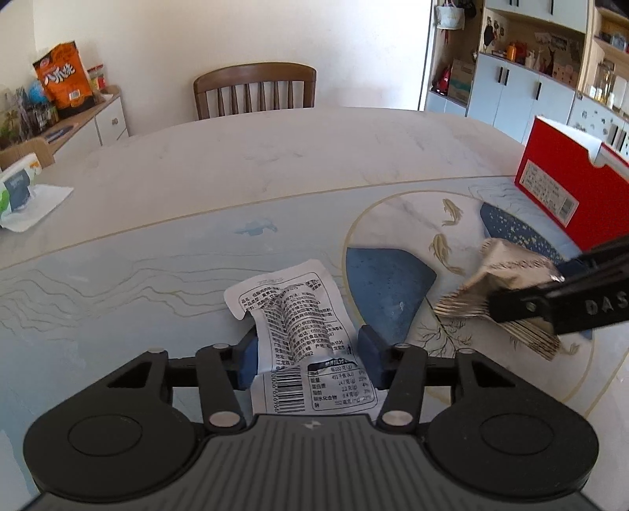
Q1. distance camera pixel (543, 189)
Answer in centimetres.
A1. 29 cm or so.

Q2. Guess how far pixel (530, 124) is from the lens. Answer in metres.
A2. That's 1.58 m.

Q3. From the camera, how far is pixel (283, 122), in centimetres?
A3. Pixel (283, 122) sits about 44 cm away.

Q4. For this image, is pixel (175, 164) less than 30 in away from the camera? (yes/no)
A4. Yes

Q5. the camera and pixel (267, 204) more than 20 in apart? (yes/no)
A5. No

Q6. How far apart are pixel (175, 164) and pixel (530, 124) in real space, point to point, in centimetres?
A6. Looks like 240 cm.

